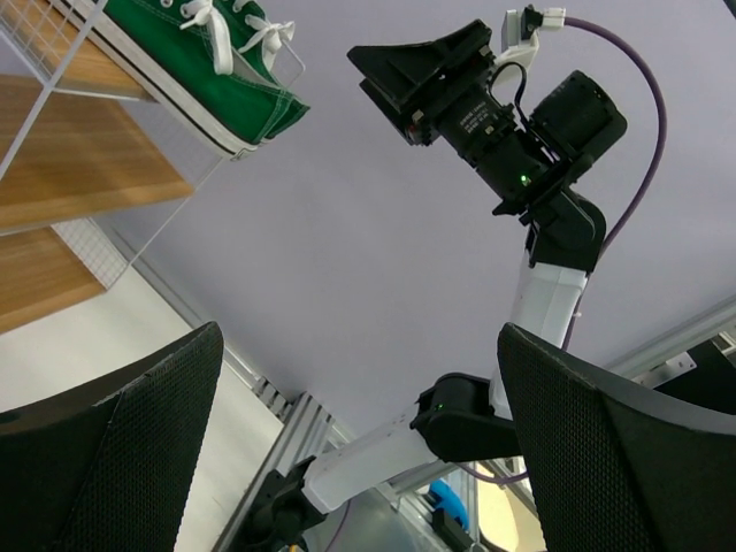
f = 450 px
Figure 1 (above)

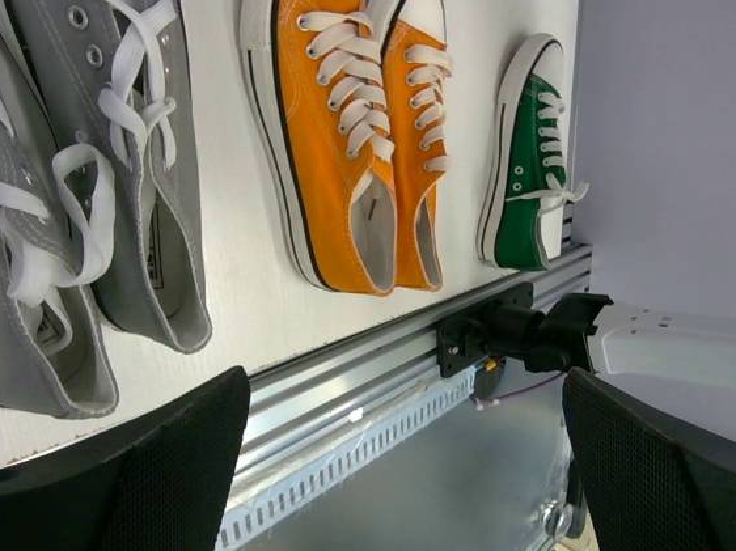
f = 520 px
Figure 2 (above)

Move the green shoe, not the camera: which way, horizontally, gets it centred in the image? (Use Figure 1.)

right

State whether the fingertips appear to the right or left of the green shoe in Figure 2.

left

